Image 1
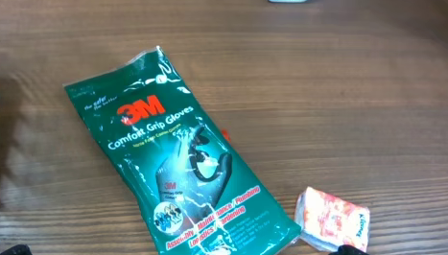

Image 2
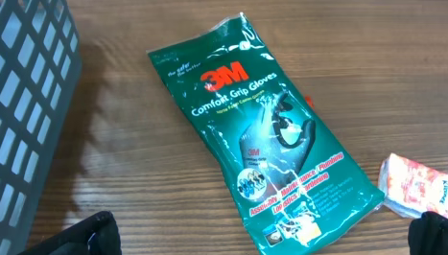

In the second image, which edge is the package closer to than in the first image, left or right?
right
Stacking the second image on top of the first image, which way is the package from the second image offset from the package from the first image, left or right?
right
